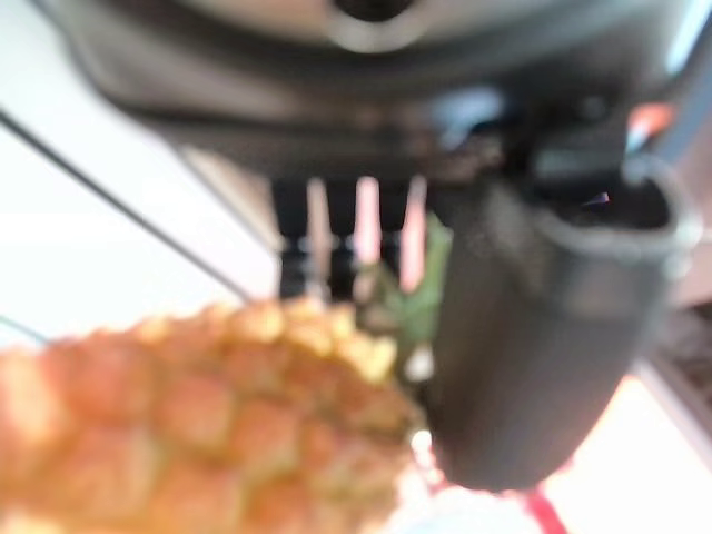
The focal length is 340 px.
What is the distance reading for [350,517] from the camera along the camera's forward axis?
8.5 centimetres

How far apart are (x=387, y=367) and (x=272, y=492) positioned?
0.06 metres

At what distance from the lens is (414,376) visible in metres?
0.14

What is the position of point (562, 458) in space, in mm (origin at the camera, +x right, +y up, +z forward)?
(41, -38, 71)

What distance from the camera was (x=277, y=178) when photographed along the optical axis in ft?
0.25

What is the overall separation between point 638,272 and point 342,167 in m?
0.05

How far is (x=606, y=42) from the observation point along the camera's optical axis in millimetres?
43

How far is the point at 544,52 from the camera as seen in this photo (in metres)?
0.04

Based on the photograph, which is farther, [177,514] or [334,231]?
[334,231]

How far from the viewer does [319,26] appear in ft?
0.14

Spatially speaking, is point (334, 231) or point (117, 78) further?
point (334, 231)

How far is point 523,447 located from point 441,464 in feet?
0.08

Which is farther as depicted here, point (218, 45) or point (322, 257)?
point (322, 257)

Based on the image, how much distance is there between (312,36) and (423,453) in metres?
0.10

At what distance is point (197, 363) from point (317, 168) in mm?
58

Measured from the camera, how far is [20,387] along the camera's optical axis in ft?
0.23

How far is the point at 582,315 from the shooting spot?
5.0 centimetres

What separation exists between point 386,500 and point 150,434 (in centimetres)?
6.2

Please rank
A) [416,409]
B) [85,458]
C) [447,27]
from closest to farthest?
[447,27] → [85,458] → [416,409]

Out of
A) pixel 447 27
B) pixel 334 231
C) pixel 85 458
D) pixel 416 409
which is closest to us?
pixel 447 27

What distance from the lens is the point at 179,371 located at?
8.3cm

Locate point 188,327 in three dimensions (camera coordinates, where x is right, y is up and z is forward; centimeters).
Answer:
(-5.0, -1.3, 9.1)

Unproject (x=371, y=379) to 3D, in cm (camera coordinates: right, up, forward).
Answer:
(0.0, -3.1, 10.5)
